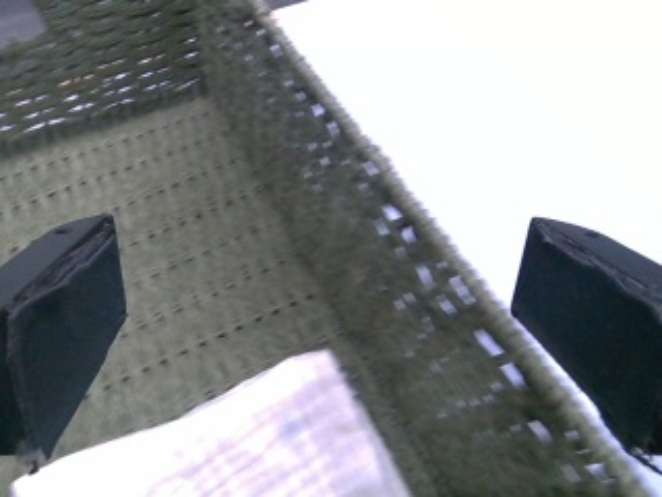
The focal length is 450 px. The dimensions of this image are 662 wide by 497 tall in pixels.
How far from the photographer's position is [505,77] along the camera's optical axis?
36.6 cm

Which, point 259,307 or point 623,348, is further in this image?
point 259,307

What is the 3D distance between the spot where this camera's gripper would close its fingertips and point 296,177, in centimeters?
12.0

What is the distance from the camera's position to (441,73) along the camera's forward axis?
36.1 centimetres

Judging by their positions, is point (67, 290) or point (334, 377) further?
point (334, 377)

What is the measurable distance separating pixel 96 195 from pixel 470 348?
9.23 inches

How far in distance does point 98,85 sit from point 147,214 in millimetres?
98

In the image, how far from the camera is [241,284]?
0.249 metres

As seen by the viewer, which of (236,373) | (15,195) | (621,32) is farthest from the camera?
(621,32)

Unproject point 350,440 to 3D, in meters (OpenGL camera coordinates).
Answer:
(0.008, -0.078, -0.185)

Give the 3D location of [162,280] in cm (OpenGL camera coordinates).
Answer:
(-9.5, -1.8, -24.5)

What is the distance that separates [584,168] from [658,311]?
0.967 feet

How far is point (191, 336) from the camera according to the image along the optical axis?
0.231 meters

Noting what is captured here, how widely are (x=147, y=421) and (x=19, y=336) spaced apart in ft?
0.548

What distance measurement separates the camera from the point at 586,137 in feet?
1.122

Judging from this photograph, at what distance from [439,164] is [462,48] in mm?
128

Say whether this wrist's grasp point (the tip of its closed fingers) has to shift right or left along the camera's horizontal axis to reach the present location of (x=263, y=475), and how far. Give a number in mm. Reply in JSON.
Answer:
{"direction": "left", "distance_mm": 22}

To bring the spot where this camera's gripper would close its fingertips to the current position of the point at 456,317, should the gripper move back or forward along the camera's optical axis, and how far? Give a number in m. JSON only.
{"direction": "forward", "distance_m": 0.040}

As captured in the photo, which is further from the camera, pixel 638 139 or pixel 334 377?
pixel 638 139

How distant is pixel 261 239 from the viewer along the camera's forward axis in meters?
0.265

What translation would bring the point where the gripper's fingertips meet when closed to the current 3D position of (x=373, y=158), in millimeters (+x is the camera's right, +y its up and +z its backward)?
(19, 26, -47)

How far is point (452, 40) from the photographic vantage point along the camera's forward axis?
383 millimetres

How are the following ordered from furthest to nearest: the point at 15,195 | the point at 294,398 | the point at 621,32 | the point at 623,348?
the point at 621,32
the point at 15,195
the point at 294,398
the point at 623,348

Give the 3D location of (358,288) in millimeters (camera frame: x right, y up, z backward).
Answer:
(12, -18, -207)

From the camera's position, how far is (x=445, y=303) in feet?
0.489

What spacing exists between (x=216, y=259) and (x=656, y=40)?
1.365 ft

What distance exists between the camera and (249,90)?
0.237 meters
